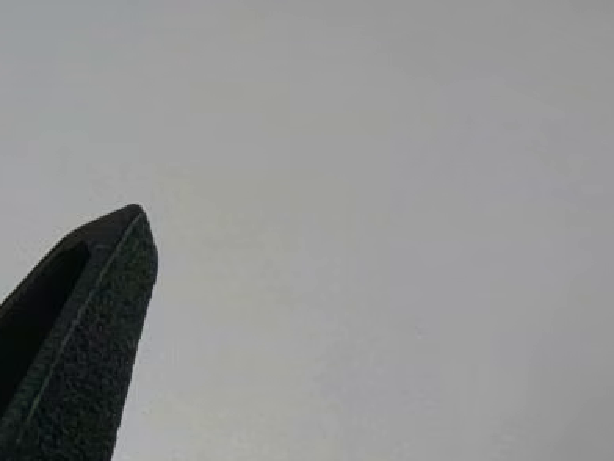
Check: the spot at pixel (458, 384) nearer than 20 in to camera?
Yep.
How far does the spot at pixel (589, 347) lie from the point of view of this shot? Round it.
Approx. 25 cm.
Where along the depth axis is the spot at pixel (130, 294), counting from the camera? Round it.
Approx. 12 cm.
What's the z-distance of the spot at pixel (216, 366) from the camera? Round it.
Approx. 26 cm.
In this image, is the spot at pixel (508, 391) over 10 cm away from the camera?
Yep.
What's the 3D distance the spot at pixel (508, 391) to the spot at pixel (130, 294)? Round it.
Approx. 15 cm.
